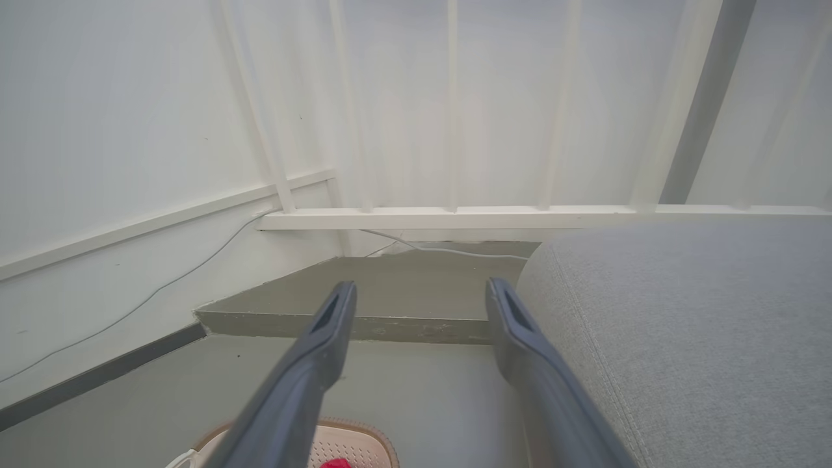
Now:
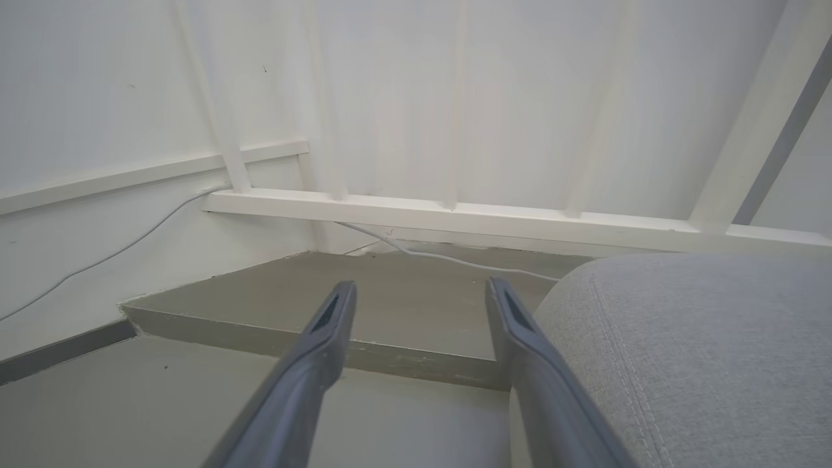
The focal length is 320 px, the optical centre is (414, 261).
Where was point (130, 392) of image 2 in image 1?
[215, 376]
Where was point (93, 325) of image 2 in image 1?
[173, 330]
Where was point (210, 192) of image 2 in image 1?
[264, 215]
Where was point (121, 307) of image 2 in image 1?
[195, 312]
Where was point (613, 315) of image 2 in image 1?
[560, 262]
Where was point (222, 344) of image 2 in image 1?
[281, 334]
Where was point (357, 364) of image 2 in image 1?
[391, 337]
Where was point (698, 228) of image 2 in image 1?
[634, 209]
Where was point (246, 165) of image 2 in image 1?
[291, 191]
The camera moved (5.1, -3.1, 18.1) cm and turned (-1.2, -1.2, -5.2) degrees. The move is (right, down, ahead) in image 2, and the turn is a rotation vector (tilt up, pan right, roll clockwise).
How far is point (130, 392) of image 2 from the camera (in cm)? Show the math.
In image 1: (215, 376)
Lens distortion: too large to triangulate
Depth by eye ≈ 56.7 cm
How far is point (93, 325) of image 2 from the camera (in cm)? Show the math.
In image 1: (173, 330)
Lens distortion: too large to triangulate
Depth by eye ≈ 62.8 cm
